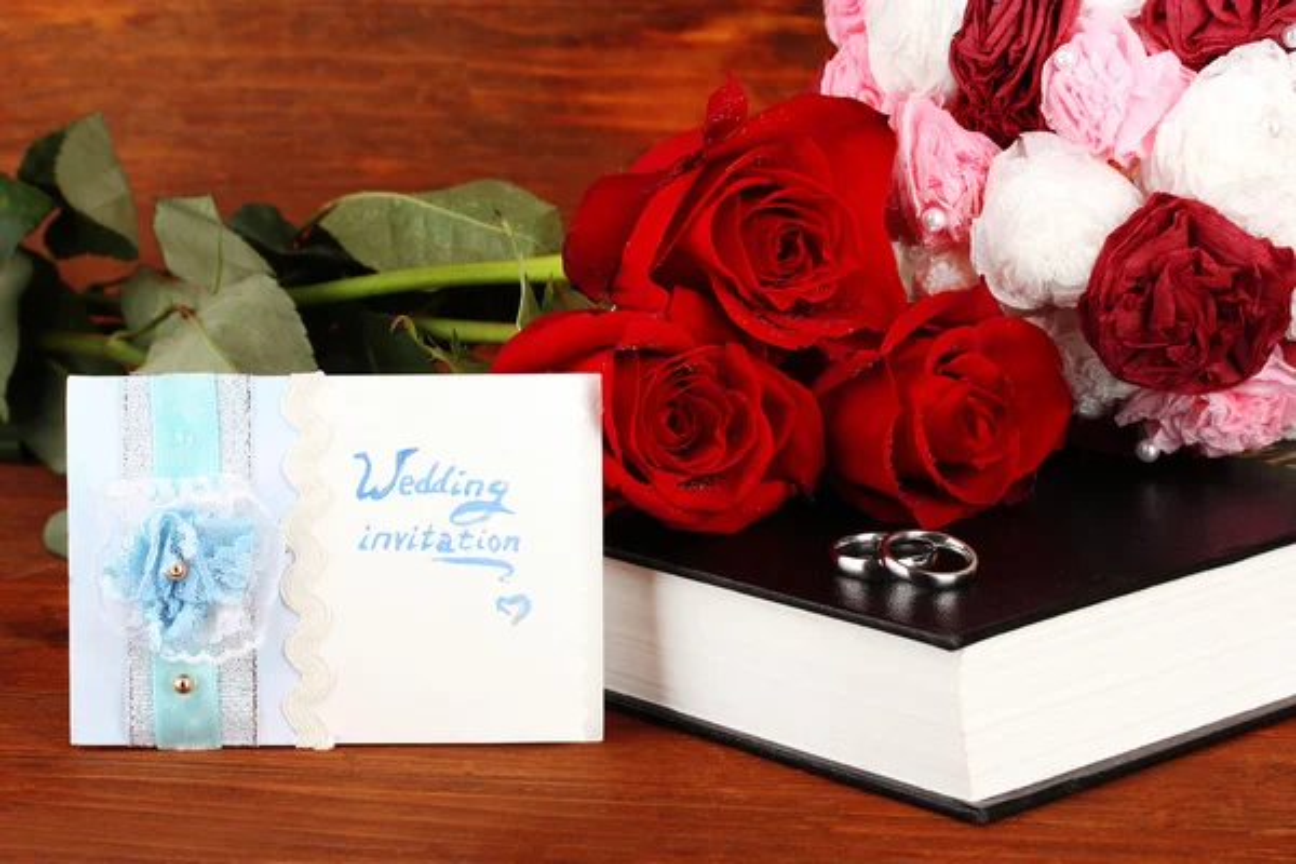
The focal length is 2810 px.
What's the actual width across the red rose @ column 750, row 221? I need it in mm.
73 millimetres
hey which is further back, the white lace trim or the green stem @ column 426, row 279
The green stem
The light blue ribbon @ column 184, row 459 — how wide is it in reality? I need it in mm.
13 millimetres
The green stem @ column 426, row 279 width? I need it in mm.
6 millimetres
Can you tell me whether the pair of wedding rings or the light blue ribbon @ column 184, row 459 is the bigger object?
The light blue ribbon
